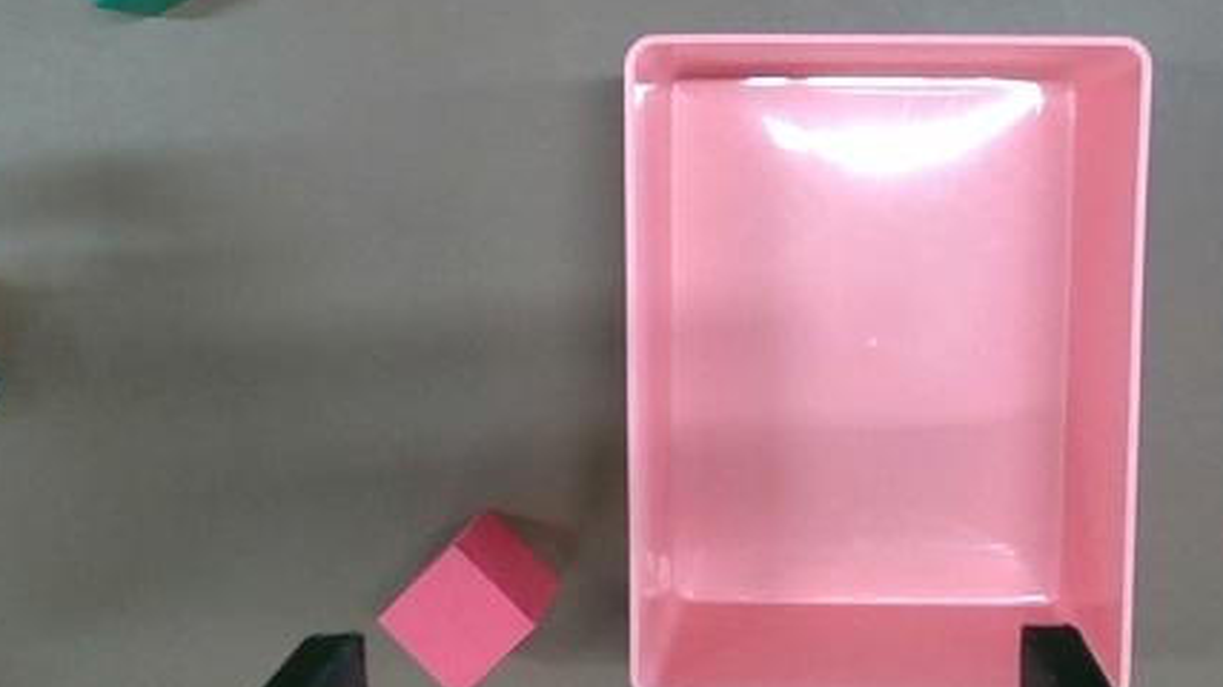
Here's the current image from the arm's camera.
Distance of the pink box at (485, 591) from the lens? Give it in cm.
57.2 centimetres
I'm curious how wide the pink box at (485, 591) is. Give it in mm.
80 millimetres
